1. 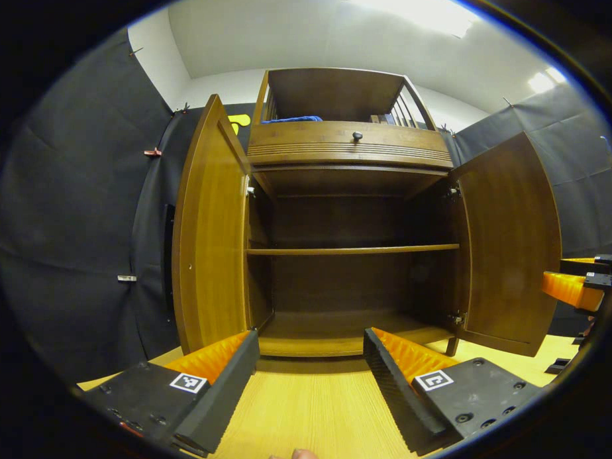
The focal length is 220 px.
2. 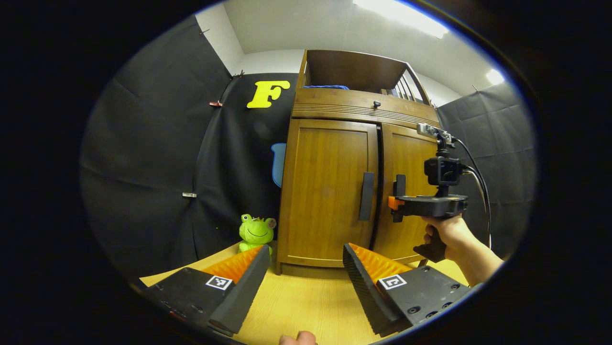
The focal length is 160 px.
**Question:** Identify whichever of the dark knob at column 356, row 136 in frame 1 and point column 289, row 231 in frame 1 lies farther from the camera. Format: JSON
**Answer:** {"estimate": "point column 289, row 231 in frame 1"}

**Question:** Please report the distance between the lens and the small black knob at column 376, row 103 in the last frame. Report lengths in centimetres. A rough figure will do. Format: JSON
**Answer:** {"estimate_cm": 42}

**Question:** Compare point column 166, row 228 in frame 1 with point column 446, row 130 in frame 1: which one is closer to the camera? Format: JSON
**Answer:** {"estimate": "point column 166, row 228 in frame 1"}

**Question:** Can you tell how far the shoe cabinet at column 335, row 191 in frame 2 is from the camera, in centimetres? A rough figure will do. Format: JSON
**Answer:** {"estimate_cm": 43}

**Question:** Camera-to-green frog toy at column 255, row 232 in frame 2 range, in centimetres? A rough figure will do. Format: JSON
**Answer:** {"estimate_cm": 52}

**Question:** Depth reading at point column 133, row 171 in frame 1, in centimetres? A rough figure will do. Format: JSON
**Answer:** {"estimate_cm": 70}

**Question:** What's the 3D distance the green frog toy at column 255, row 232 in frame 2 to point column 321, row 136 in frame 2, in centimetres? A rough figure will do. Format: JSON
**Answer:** {"estimate_cm": 45}

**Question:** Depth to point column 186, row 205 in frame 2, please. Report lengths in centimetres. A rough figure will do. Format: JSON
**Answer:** {"estimate_cm": 71}

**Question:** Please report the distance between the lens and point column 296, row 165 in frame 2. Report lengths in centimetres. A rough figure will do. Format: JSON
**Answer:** {"estimate_cm": 45}

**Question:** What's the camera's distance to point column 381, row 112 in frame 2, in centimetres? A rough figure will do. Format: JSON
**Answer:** {"estimate_cm": 44}

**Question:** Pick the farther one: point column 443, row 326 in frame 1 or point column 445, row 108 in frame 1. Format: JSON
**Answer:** {"estimate": "point column 445, row 108 in frame 1"}

